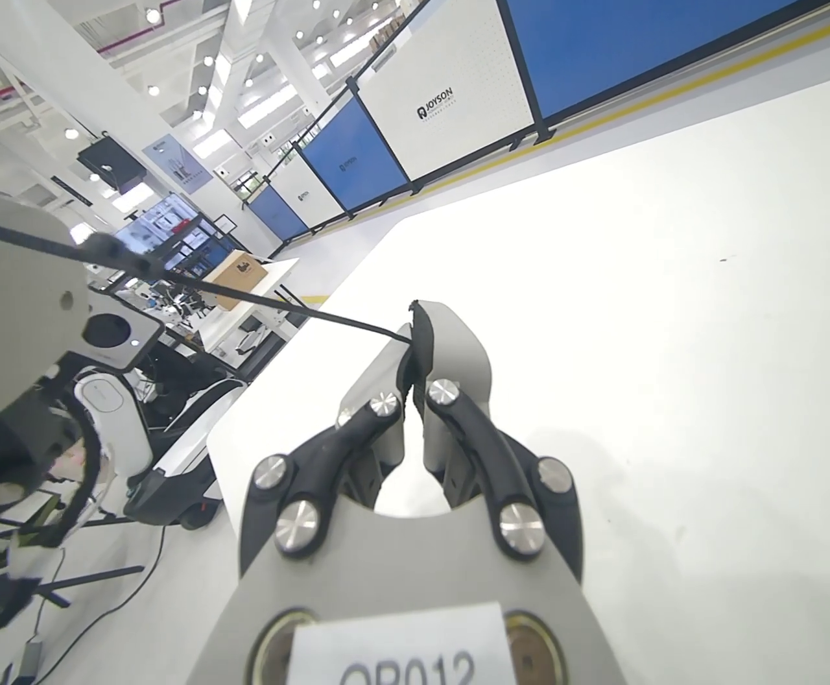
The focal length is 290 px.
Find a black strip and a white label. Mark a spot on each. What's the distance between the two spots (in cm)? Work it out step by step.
Black strip: at (532, 103), depth: about 199.7 cm
White label: at (459, 645), depth: about 4.1 cm
Difference in the image plane: about 172.6 cm
Depth difference = 199.7 - 4.1 = 195.6 cm
Distance = sqrt(difference in the image plane^2 + depth difference^2) = sqrt(172.6^2 + 195.6^2) = 260.9 cm
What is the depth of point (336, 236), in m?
3.48
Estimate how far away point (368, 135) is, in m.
2.83
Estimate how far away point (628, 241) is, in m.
0.26
